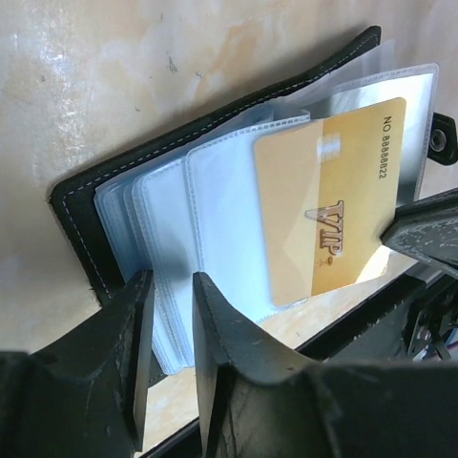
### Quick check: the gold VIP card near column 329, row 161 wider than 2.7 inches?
nope

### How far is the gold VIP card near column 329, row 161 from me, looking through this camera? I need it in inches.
The gold VIP card near column 329, row 161 sits about 5.8 inches away.

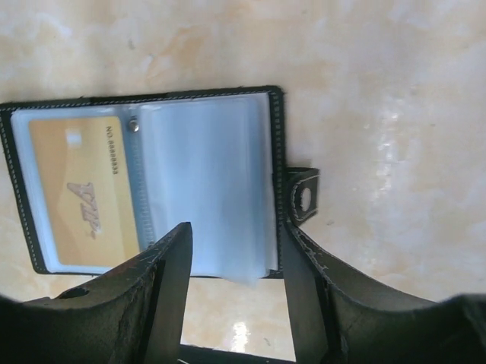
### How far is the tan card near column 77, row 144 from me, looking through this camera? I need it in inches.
The tan card near column 77, row 144 sits about 6.8 inches away.

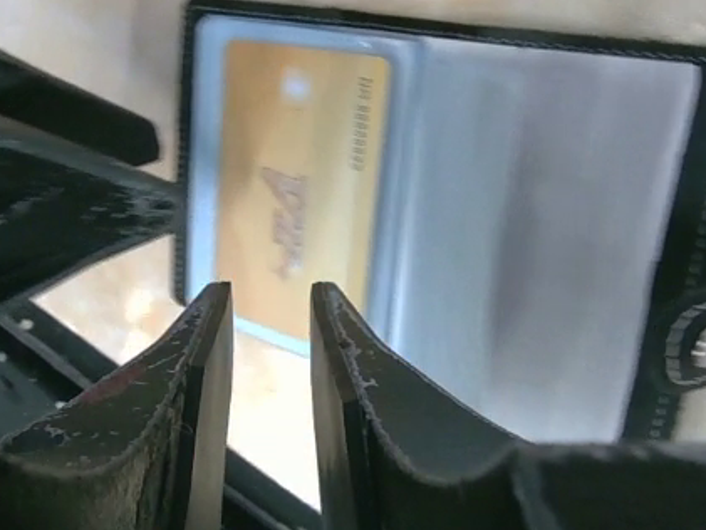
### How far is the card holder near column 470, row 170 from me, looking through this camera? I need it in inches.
The card holder near column 470, row 170 sits about 7.3 inches away.

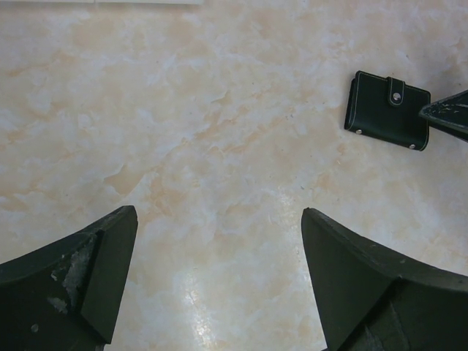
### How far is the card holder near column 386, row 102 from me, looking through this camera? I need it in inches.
The card holder near column 386, row 102 sits about 15.2 inches away.

